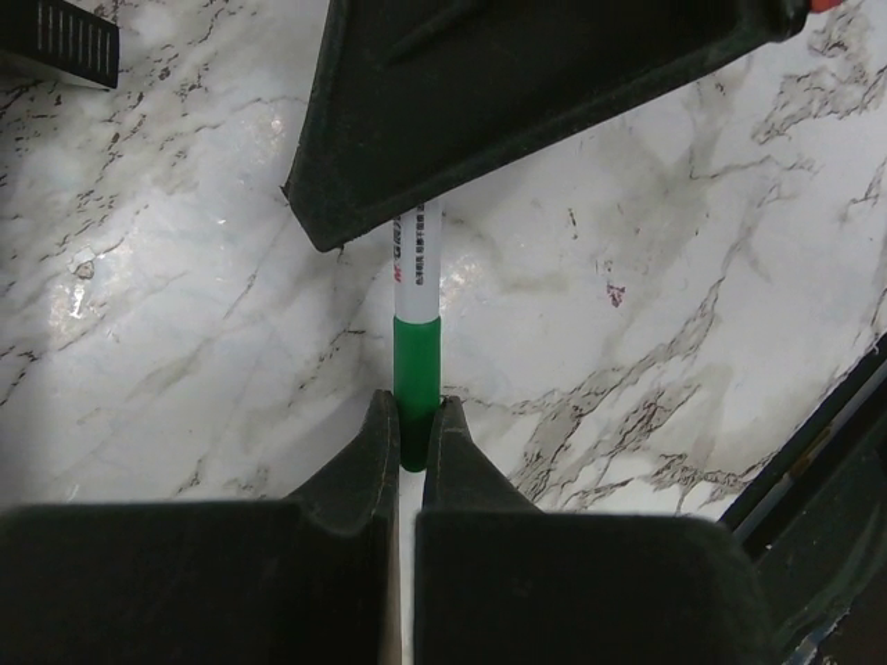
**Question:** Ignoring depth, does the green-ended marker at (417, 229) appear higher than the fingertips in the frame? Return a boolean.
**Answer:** true

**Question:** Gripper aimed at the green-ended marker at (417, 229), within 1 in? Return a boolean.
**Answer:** false

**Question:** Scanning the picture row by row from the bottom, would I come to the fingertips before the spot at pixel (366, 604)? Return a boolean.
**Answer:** false

